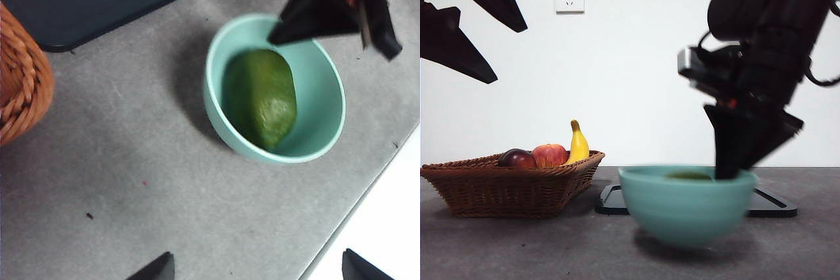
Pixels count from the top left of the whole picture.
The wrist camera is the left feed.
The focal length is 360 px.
<question>Does the end effector need a leftward or rightward shift to align with the bowl at (317,135)?</question>
<answer>right</answer>
<question>Camera distance of the bowl at (317,135), in millimetres?</question>
<answer>316 mm</answer>
